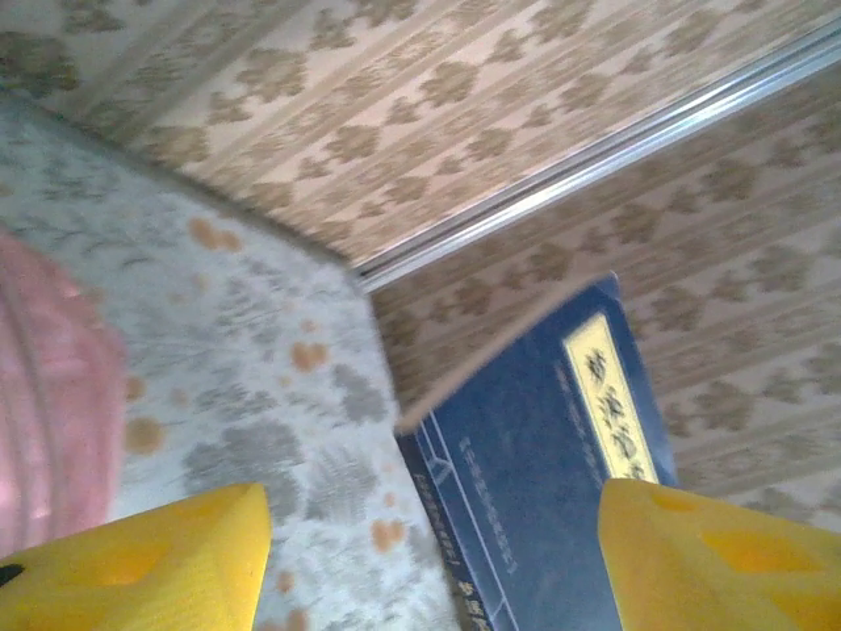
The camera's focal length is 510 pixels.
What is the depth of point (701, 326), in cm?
69.0
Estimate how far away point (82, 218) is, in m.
0.43
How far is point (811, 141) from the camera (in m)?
0.67
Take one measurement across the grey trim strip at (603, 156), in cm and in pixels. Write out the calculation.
Actual size ≈ 5.2 cm
Opposite edges: (596, 142), (611, 172)
Size in the image = √((611 − 596)² + (172 − 142)²) = 34 px
